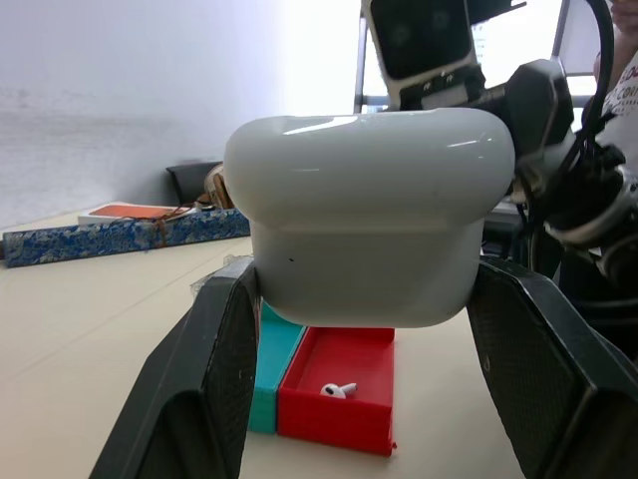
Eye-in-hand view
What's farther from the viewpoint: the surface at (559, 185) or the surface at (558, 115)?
the surface at (559, 185)
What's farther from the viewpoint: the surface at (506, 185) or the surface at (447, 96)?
the surface at (447, 96)
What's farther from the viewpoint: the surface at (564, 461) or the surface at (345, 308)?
the surface at (345, 308)
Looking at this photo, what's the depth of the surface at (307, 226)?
81 mm
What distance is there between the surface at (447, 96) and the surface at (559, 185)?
129 mm
